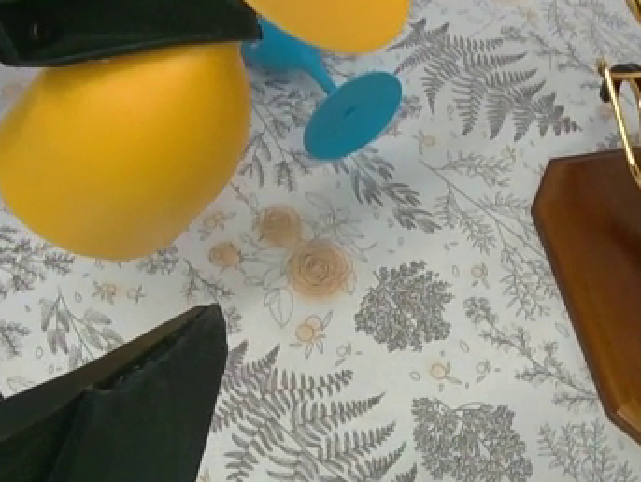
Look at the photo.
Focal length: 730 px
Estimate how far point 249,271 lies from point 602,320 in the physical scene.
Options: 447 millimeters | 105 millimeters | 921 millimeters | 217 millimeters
217 millimeters
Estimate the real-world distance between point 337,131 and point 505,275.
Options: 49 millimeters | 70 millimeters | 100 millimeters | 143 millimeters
143 millimeters
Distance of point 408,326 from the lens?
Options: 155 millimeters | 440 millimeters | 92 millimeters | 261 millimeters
440 millimeters
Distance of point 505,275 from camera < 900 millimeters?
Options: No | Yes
Yes
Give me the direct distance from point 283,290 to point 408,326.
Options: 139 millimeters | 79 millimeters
79 millimeters
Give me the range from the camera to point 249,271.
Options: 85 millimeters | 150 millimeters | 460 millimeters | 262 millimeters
460 millimeters
